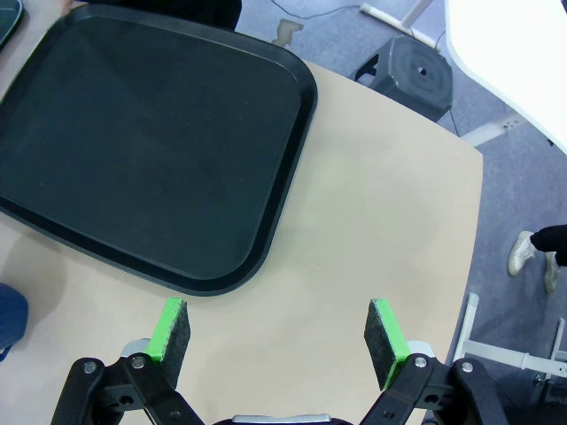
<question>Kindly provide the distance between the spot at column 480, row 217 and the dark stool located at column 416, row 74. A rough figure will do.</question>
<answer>The estimated distance from the dark stool located at column 416, row 74 to the spot at column 480, row 217 is 0.80m.</answer>
